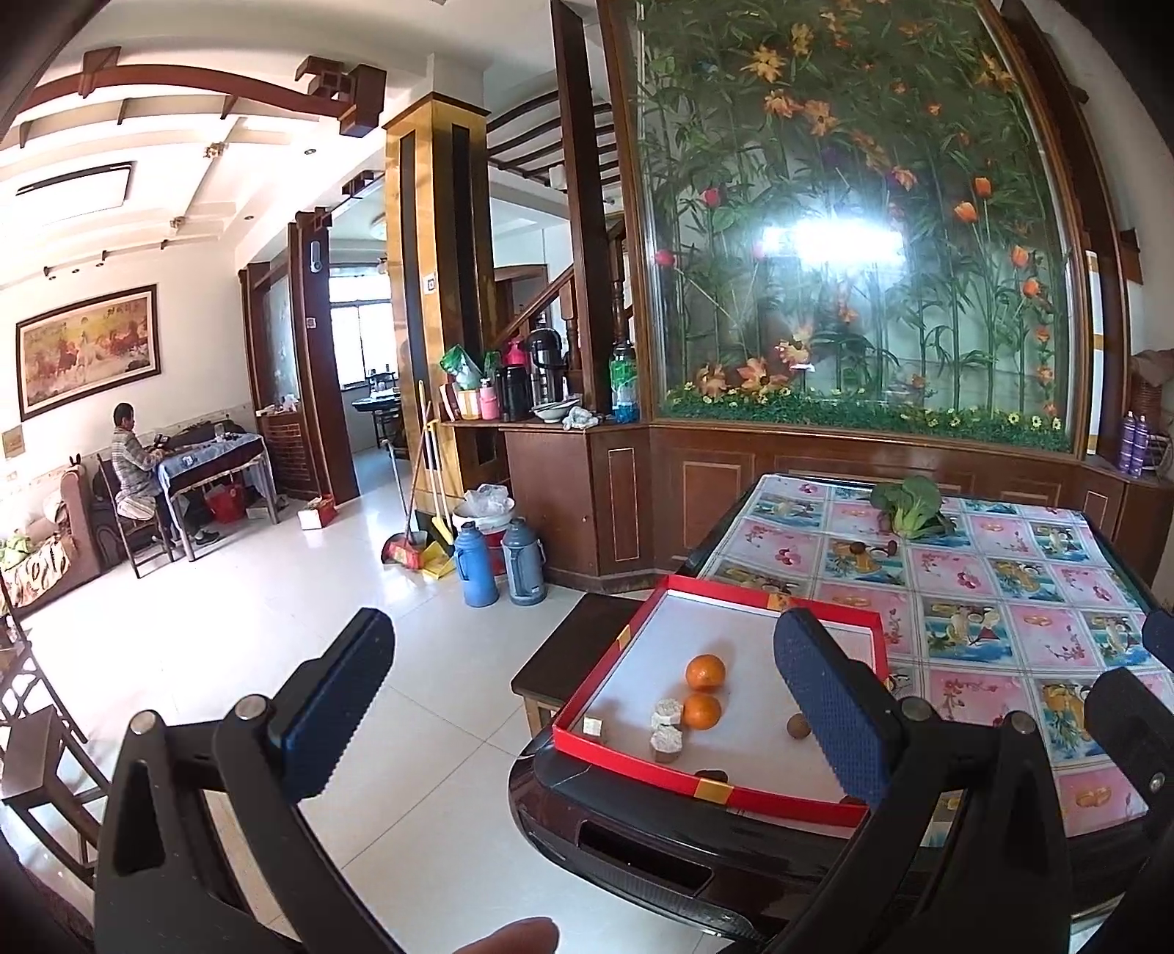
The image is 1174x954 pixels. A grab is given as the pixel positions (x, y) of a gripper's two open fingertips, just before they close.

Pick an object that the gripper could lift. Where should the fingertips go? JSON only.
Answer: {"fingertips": [[650, 707], [701, 743]]}

